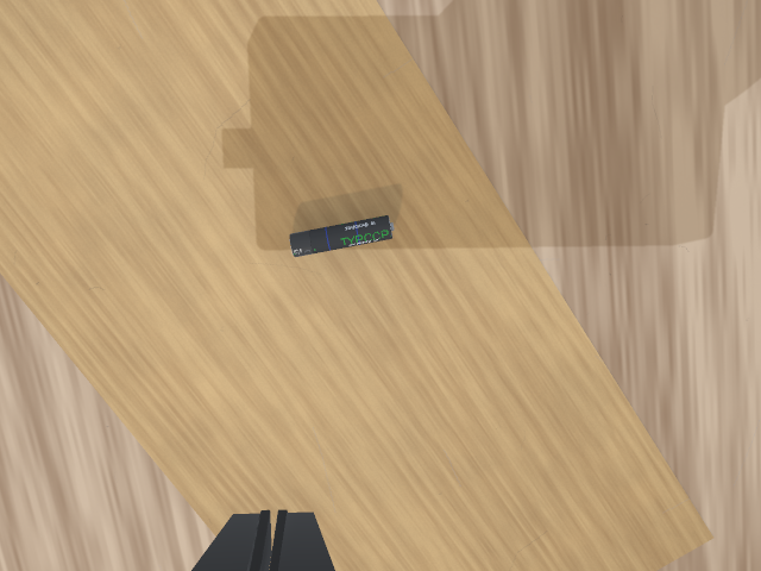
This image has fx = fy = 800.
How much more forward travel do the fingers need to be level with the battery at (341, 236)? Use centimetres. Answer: 24.0 cm.
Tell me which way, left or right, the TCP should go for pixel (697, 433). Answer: Confirmed: right.
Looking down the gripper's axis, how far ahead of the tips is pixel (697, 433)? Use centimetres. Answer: About 25.2 cm along the axis.
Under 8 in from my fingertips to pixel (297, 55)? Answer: Nope
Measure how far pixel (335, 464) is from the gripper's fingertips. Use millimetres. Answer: 277 mm away.
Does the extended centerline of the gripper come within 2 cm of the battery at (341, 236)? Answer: Yep
